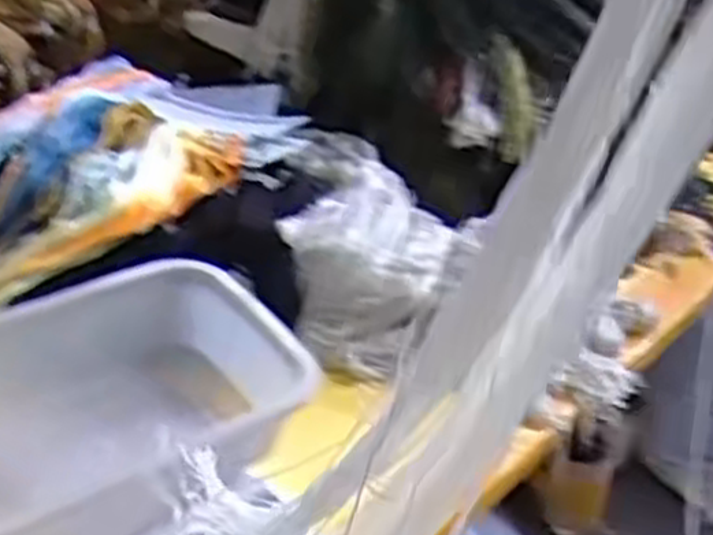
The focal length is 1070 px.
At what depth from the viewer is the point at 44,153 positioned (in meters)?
1.021

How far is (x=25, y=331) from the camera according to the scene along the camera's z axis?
809 mm

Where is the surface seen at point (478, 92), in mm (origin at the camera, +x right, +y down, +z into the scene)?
(130, -187, 1133)

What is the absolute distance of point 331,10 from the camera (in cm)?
116.0

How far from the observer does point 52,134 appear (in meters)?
1.030

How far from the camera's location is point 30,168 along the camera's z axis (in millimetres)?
1014

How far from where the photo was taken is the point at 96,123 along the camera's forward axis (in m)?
1.056

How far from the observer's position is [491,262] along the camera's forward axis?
1.206 feet

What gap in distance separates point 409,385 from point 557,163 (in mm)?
116

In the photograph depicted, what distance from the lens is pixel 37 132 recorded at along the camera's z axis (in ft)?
3.386

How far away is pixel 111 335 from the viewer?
0.820 metres

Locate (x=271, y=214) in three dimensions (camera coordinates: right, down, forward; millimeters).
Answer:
(-77, -49, 976)

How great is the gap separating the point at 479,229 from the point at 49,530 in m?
0.521

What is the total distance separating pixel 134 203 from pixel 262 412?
287 millimetres

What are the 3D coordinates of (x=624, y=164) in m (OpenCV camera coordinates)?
(0.083, -0.032, 0.327)
